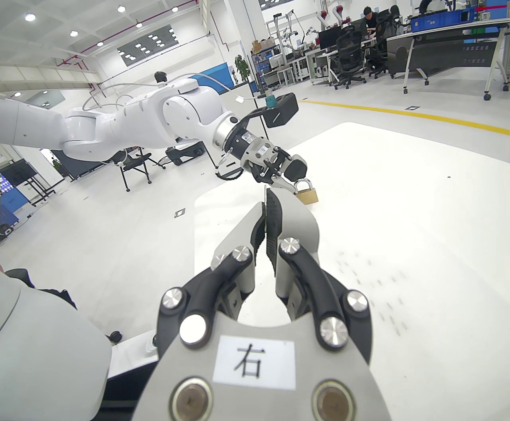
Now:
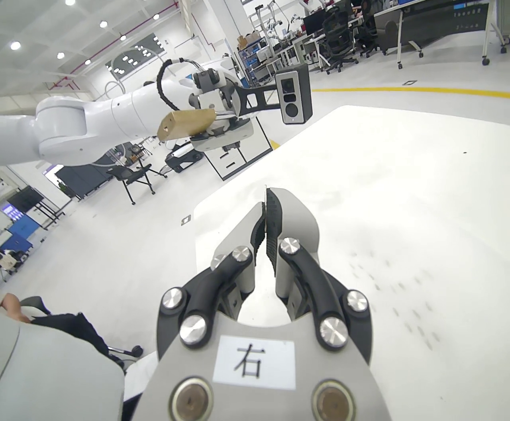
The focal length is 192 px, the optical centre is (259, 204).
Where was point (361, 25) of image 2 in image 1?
[373, 46]
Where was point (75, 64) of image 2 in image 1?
[87, 44]
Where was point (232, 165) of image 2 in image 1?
[232, 164]
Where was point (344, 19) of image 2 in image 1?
[358, 39]
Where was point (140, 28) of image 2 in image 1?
[157, 18]
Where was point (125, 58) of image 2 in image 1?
[138, 45]
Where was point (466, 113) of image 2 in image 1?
[461, 143]
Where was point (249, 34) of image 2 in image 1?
[264, 40]
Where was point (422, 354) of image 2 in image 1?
[391, 339]
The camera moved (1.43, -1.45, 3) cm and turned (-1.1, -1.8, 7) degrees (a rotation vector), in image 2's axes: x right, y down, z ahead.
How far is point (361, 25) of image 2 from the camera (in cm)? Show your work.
Match in image 1: (373, 46)
Lens distortion: too large to triangulate
Estimated depth ≈ 304.5 cm
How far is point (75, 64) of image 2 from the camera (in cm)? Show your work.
Match in image 1: (87, 44)
Lens distortion: too large to triangulate
Estimated depth ≈ 428.3 cm
